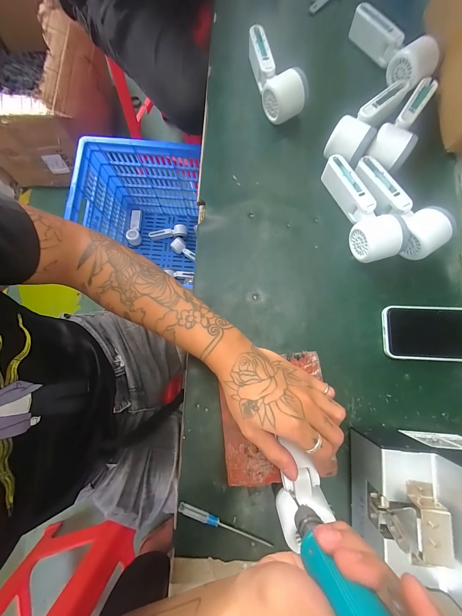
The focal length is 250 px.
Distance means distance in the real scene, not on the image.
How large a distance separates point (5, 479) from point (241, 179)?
1.518ft

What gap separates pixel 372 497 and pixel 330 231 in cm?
34.8

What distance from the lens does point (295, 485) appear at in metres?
0.280

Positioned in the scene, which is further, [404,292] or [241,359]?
[404,292]

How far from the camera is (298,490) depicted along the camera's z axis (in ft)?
0.917

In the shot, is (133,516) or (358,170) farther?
(133,516)

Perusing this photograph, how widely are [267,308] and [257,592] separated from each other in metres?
0.280

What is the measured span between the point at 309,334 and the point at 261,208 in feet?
0.688

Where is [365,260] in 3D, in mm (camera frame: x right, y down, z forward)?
(192, -68, 362)

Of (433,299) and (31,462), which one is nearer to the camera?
(31,462)

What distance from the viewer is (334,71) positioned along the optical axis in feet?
1.604

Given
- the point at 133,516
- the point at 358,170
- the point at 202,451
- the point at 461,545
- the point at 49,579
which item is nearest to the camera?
the point at 461,545

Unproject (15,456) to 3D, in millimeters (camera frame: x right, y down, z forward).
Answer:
(-208, 144, 246)

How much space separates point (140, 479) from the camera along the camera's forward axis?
1.523ft

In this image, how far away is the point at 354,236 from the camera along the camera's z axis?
36.5 cm

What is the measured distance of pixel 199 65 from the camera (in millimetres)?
606

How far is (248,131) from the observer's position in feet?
1.359

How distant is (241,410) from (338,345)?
0.187 meters

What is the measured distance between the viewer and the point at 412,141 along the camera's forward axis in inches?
14.16

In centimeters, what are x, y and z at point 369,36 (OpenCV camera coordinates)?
(24.1, -47.2, 44.1)

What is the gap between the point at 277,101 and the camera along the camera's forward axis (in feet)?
1.286

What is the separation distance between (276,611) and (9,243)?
1.117 feet

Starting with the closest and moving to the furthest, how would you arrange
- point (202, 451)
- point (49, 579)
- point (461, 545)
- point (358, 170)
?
1. point (461, 545)
2. point (202, 451)
3. point (358, 170)
4. point (49, 579)
